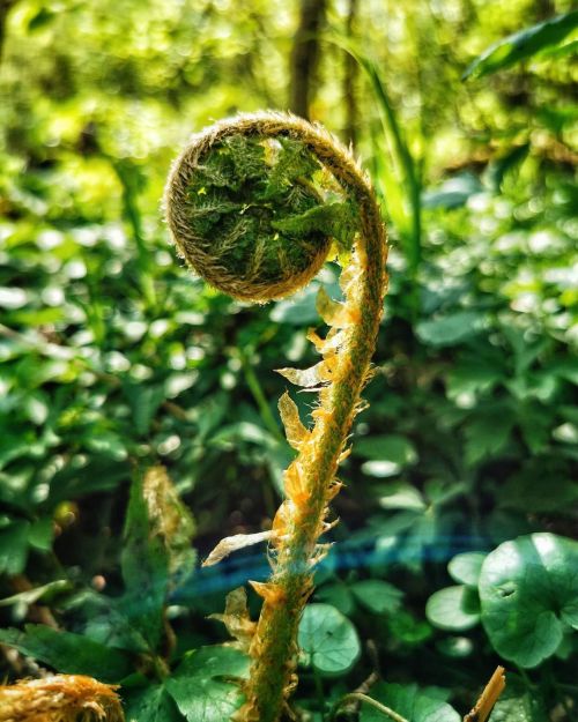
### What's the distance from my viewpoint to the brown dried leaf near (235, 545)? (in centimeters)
25.5

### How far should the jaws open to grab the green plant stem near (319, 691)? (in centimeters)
0.2

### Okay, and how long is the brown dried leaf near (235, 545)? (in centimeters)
1.8

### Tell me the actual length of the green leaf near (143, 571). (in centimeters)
5.1

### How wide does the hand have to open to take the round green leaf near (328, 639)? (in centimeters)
2.1

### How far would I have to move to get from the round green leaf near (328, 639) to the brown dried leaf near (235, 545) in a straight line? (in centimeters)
5.9

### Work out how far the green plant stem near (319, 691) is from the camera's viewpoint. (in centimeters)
29.8

